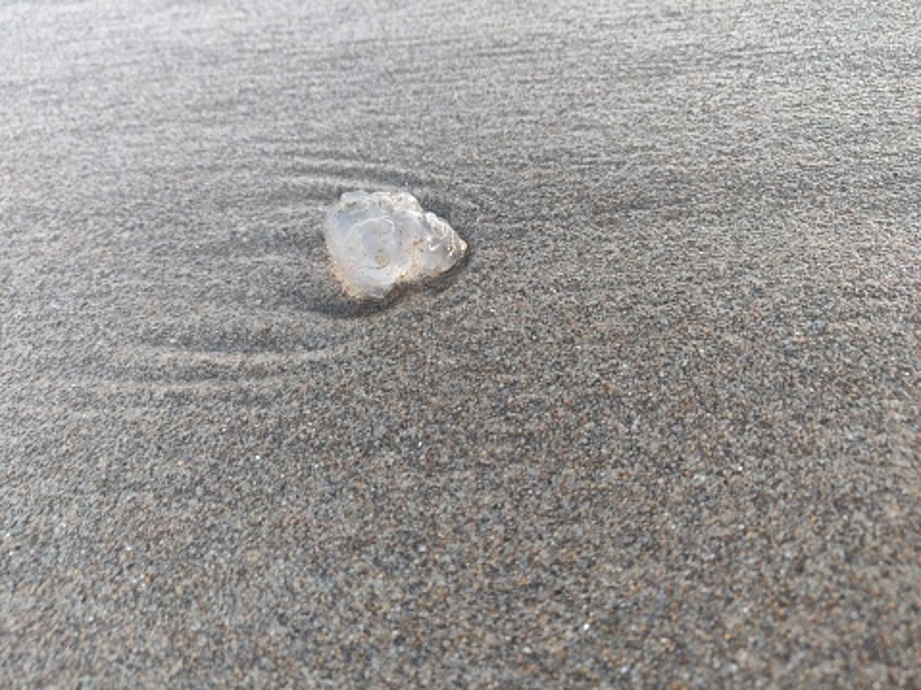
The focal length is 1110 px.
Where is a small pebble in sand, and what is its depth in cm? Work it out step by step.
Pixel: (387, 243)
Endpoints: (325, 237), (466, 248)
Span in pixels = sqrt((466 - 325)^2 + (248 - 237)^2) = 141 px
Physical span ≈ 4.8 cm
Depth = focal length * physical span / span in pixels = 1110 * 4.8 / 141 = 37.8 cm
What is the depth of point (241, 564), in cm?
30.8
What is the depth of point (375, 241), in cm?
37.7
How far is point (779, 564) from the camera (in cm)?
28.9
